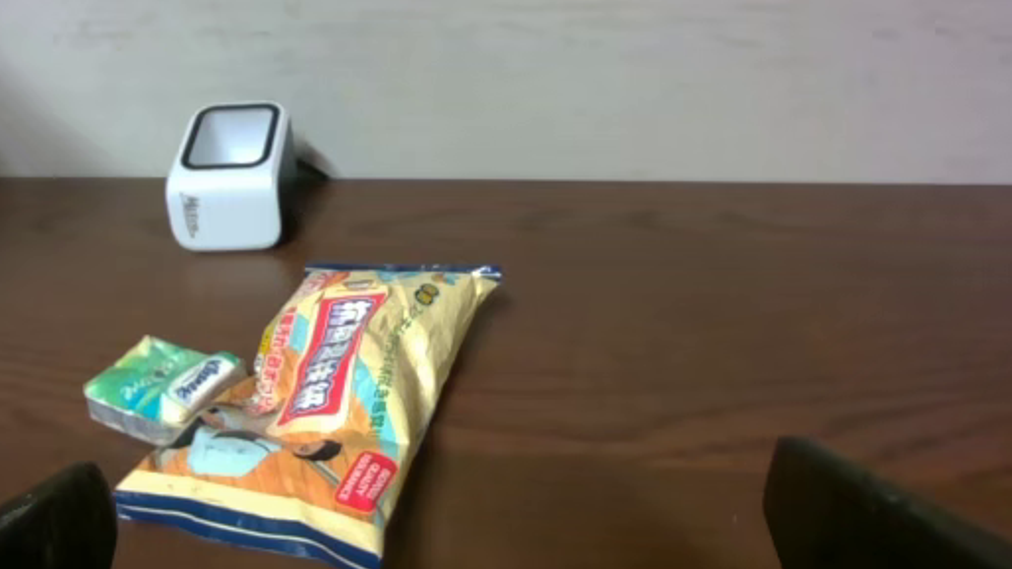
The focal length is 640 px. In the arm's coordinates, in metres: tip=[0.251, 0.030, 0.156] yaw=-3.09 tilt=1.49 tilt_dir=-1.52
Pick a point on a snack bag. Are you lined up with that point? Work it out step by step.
Snack bag: pixel (276, 479)
Where the gripper would land if it went straight down: below the image
Offset right in the image ≈ -0.065 m
Offset up in the image ≈ 0.117 m
Image right, in the arm's axes = (cos(yaw), sin(yaw)) = (cos(-3.09), sin(-3.09)) = (-0.999, -0.052)
Image up, in the arm's axes = (-sin(yaw), cos(yaw)) = (0.052, -0.999)
Move = offset right × image right + offset up × image up = -0.065 × (-0.999, -0.052) + 0.117 × (0.052, -0.999) = (0.071, -0.114) m
Target = tip + move = (0.251, 0.030) + (0.071, -0.114) = (0.322, -0.084) m
Length of the move = √(0.071² + (-0.114)²) = 0.134 m
Lined up (within 0.02 m)? 0.134 ≥ 0.02, so no
